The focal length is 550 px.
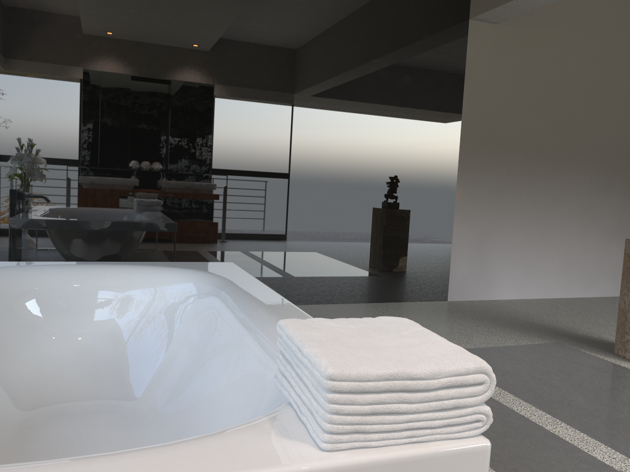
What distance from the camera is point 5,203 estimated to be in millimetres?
3356

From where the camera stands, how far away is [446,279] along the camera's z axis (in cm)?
457

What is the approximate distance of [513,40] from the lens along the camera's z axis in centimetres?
457

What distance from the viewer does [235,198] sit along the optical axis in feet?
12.7

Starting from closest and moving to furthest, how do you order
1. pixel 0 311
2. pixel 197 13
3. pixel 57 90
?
pixel 0 311 → pixel 57 90 → pixel 197 13

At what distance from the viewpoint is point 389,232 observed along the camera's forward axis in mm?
4331

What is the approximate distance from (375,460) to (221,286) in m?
1.42

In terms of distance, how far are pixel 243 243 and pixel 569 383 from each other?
225cm

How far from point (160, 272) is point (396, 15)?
9.40ft

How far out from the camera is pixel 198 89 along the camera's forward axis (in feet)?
12.1

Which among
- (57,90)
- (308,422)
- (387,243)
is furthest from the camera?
(387,243)

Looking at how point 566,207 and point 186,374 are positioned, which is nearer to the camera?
point 186,374

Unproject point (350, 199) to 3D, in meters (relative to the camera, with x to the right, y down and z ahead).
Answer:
(0.28, -0.24, 4.18)

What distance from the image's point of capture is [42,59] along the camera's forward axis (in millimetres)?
3355

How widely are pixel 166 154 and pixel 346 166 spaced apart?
132 centimetres

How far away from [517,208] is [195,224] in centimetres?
277

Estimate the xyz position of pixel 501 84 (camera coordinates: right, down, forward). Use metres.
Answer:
(1.56, -1.23, 4.57)

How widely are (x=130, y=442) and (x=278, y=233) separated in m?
2.33

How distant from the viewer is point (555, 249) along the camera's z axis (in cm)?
496

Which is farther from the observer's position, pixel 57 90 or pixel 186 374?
pixel 57 90

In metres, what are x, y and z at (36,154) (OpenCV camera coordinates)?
(-1.73, -0.47, 3.39)

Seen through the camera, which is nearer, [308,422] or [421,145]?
[308,422]

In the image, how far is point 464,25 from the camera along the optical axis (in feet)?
14.4
